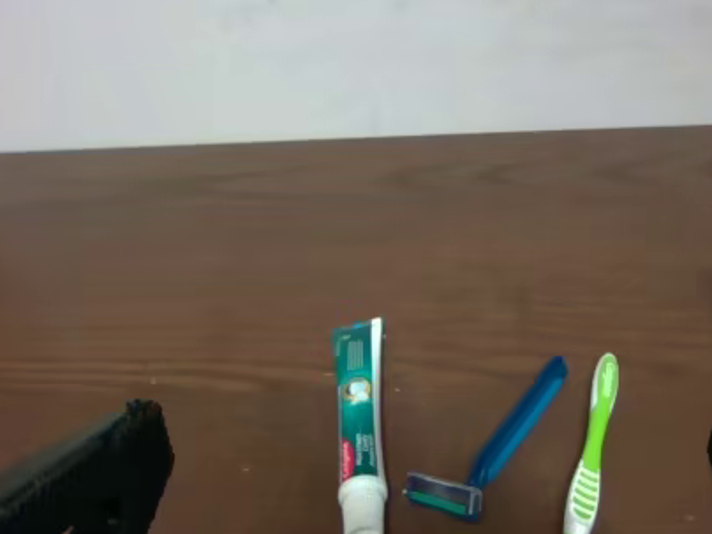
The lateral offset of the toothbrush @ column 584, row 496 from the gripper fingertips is 7.1 cm right.
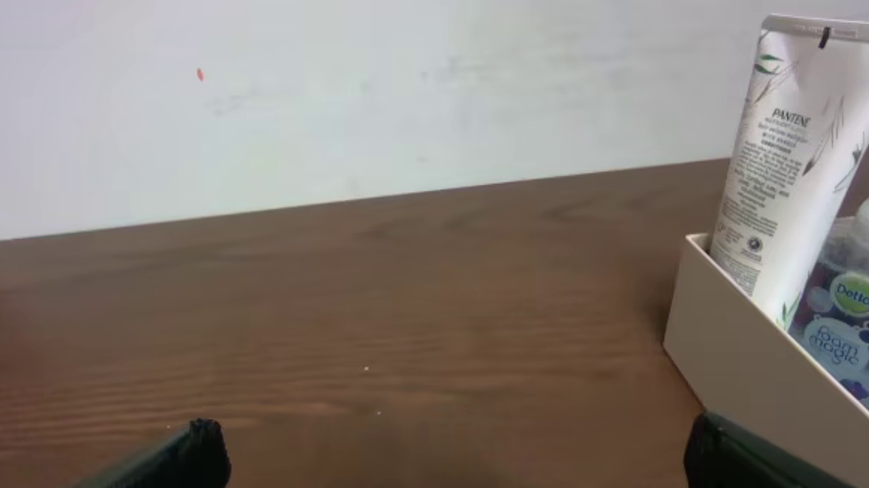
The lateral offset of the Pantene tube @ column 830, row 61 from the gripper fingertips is 16.1 cm right.
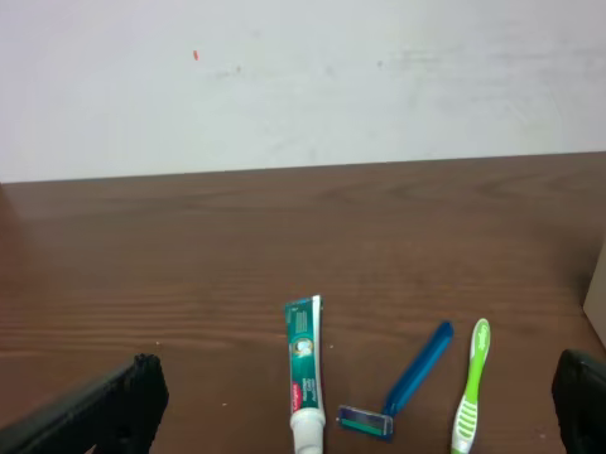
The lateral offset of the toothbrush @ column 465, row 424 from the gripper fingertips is 7.2 cm right.
